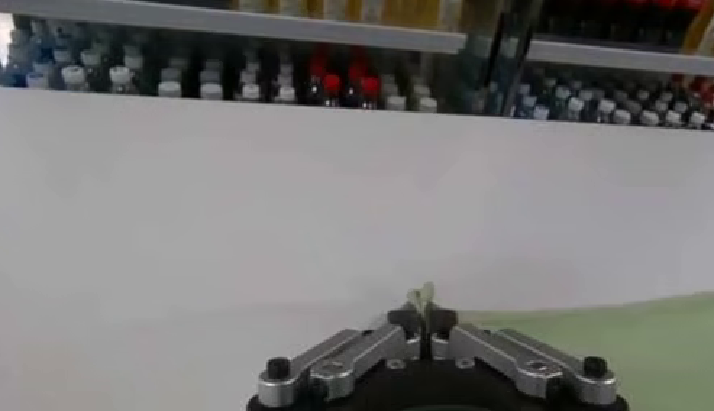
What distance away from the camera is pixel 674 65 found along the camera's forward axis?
3.238 ft

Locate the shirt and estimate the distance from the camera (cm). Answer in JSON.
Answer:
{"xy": [710, 363], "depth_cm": 21.9}

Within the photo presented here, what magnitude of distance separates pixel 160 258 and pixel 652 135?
436 mm

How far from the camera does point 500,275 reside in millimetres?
257

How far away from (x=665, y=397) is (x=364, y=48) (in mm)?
978

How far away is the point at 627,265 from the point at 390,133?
191 millimetres

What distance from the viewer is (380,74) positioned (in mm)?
1083

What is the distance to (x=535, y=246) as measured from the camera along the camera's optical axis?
28.0 cm

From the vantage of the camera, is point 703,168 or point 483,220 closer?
point 483,220

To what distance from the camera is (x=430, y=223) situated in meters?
0.286

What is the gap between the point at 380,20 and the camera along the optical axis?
87.0cm

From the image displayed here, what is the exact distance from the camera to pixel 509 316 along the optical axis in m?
0.233

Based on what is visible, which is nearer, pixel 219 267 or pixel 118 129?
pixel 219 267

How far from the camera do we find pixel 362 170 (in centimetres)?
32.5

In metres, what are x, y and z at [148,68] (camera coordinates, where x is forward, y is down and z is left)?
(0.951, -0.265, 0.402)

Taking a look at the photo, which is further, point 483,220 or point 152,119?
point 152,119

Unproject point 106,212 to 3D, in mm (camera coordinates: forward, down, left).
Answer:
(263, 3, 132)

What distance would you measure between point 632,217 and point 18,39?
3.652 feet
